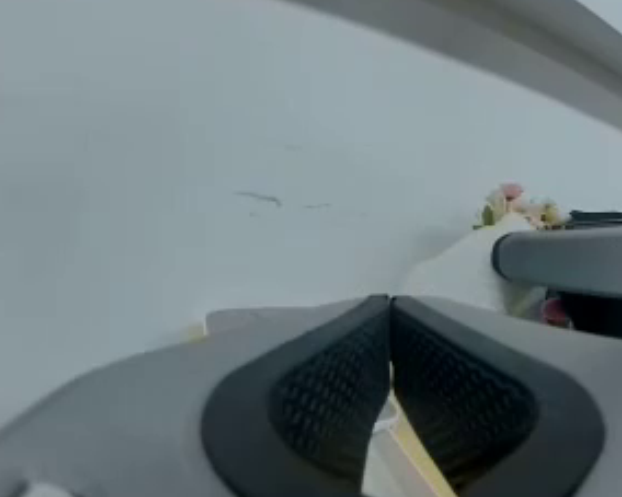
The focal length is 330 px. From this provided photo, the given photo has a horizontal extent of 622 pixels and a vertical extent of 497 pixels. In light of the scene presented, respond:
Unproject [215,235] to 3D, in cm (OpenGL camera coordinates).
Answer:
(-17.6, 2.0, -63.2)

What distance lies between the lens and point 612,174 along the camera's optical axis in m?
0.766

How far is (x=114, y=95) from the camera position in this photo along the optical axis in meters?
0.523

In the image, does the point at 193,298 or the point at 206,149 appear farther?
the point at 193,298

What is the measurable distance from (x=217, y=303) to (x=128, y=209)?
0.239 m

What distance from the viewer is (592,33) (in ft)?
1.603

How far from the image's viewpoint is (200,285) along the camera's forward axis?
66.2 centimetres

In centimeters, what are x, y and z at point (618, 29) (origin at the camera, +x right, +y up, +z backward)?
(70.8, 46.6, -43.0)

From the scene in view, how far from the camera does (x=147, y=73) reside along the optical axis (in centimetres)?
51.6

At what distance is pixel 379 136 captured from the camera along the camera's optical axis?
0.609 meters

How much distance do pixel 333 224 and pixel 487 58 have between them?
20.17 inches

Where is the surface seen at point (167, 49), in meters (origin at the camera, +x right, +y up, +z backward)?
(-0.270, 0.325, -0.505)

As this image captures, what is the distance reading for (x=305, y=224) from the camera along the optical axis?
649 millimetres

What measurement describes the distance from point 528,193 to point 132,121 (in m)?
0.893

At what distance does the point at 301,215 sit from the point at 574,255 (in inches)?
21.26

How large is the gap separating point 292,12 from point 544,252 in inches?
23.15

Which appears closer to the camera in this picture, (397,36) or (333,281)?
(397,36)

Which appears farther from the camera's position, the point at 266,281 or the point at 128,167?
the point at 266,281

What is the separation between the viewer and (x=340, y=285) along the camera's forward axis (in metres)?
0.706

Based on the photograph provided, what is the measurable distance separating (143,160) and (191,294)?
0.261m

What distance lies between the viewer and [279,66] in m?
0.539
